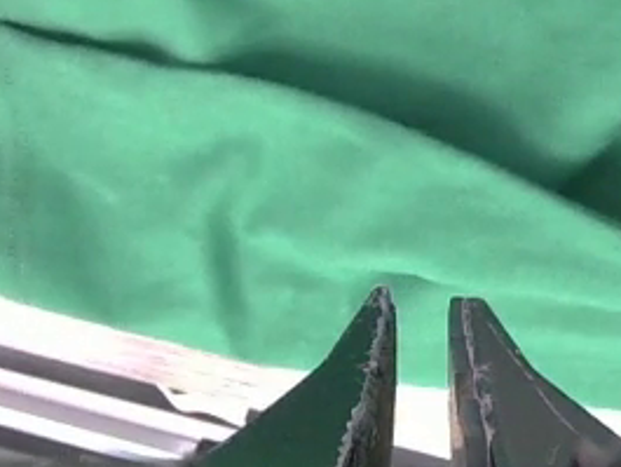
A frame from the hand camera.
<question>Now find how far the surface at (446, 268) is from the surface at (277, 259).</question>
<answer>6.2 centimetres.</answer>
<question>Could you estimate how far the surface at (430, 421) is from the camera?</question>
<answer>30.4 centimetres.</answer>
<question>What depth would a depth sensor at the camera report for the surface at (446, 268)?</question>
<answer>23.6 centimetres.</answer>
